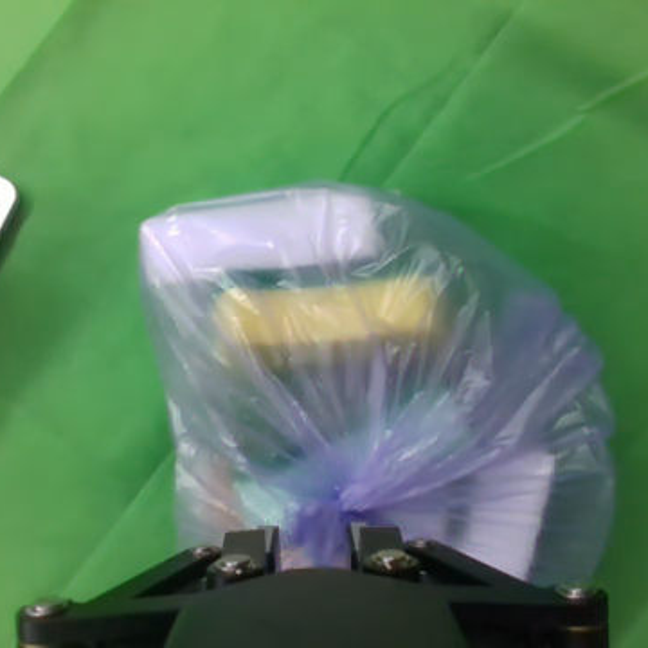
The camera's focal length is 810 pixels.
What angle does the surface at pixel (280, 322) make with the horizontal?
~15°
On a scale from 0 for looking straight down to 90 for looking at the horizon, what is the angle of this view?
~1°
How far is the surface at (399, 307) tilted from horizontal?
~21°
